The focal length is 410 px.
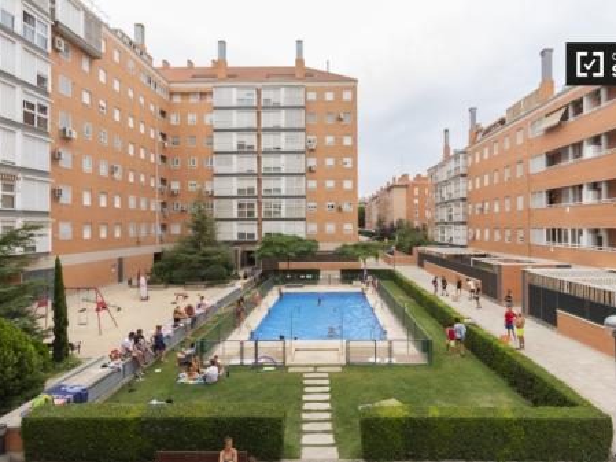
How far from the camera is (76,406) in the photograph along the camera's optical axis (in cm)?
1014

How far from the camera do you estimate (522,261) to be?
3059 centimetres

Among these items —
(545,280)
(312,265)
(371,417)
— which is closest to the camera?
(371,417)

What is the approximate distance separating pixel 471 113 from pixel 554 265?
31.0m

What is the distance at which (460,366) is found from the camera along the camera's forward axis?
1581cm

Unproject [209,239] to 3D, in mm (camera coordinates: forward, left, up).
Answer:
(41297, 9895, -829)

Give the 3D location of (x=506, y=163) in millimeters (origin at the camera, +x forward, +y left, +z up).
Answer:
(38692, -19325, 6519)

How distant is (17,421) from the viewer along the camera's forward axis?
34.0ft

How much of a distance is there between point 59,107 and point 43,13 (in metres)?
7.58

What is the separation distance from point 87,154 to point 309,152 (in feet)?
80.4

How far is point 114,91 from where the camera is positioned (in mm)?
41010

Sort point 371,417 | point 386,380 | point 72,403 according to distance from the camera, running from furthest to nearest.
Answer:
point 386,380, point 72,403, point 371,417

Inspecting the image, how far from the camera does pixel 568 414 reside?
9.10 meters

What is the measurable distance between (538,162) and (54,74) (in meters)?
39.6

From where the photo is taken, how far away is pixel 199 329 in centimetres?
2269

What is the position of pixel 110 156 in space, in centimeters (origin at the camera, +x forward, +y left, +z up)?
(4045, 1926, 725)

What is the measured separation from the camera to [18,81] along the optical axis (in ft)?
84.0

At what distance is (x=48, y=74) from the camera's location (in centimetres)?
2840

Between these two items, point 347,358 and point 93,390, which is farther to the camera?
point 347,358

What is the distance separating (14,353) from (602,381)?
18.0 m

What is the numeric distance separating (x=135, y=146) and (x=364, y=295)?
29.7m

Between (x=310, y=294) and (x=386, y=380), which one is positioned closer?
(x=386, y=380)

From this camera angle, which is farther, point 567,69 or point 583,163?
point 583,163
